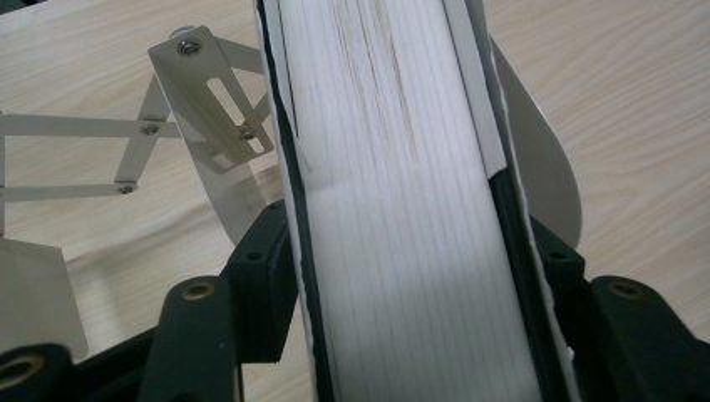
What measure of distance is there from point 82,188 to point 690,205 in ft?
1.394

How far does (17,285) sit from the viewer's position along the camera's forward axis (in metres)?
0.200

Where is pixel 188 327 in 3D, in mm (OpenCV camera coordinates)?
(-28, 21, 60)

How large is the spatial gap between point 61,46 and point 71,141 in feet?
0.300

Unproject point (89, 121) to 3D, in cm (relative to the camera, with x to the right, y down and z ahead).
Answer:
(-11.3, -3.4, 15.3)

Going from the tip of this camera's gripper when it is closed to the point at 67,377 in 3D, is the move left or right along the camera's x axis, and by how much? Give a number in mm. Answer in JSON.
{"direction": "left", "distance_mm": 55}

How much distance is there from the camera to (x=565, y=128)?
0.301 metres

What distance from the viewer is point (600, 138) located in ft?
0.984

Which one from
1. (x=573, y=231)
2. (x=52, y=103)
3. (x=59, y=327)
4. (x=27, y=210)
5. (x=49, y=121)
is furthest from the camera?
(x=52, y=103)

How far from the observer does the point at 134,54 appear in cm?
30.8

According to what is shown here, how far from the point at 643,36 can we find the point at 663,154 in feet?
0.379

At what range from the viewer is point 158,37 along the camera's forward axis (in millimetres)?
313

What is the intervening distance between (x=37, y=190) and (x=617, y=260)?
374mm

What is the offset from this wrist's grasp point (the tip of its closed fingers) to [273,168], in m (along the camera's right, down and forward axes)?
(-0.073, -0.033, 0.171)

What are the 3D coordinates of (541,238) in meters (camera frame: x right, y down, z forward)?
(0.042, 0.008, 0.081)

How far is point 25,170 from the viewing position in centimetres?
28.0

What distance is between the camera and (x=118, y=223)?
0.271 metres

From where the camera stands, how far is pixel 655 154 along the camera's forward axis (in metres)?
0.298

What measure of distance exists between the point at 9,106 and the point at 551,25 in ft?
1.533

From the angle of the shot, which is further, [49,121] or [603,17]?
[603,17]

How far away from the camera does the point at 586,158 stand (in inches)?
11.62

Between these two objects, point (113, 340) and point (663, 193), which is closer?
point (113, 340)

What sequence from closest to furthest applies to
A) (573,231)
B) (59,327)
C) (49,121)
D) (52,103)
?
1. (573,231)
2. (49,121)
3. (59,327)
4. (52,103)

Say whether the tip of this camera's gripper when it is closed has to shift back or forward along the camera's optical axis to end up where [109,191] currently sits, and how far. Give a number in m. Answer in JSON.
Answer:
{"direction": "forward", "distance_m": 0.096}

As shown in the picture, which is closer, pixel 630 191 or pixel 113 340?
pixel 113 340

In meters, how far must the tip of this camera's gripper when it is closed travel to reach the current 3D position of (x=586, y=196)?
0.246

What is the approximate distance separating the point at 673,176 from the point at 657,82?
8.6 cm
